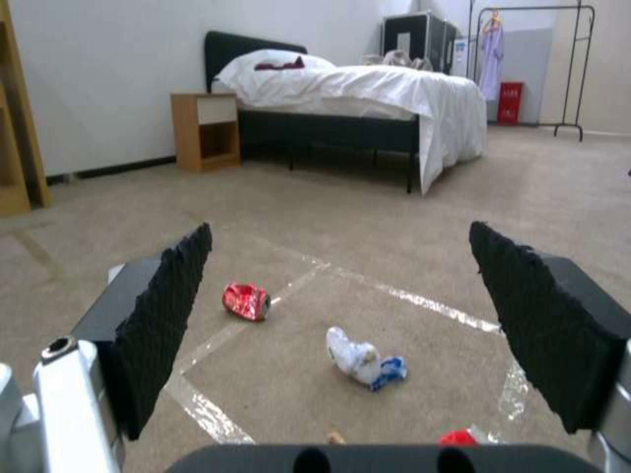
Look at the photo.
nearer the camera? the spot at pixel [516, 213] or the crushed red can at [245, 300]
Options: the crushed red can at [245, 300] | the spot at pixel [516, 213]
the crushed red can at [245, 300]
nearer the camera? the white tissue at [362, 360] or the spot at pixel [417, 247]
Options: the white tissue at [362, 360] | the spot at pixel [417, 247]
the white tissue at [362, 360]
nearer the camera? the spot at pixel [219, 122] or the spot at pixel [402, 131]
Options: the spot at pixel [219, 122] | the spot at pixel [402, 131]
the spot at pixel [402, 131]
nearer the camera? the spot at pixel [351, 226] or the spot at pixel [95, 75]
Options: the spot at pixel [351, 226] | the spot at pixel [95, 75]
the spot at pixel [351, 226]
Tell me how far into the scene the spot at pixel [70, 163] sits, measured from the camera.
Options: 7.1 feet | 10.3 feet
7.1 feet
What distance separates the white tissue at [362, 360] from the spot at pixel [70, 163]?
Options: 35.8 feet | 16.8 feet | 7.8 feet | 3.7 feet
7.8 feet
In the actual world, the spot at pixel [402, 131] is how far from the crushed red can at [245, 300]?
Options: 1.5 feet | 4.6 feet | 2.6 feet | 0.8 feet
4.6 feet
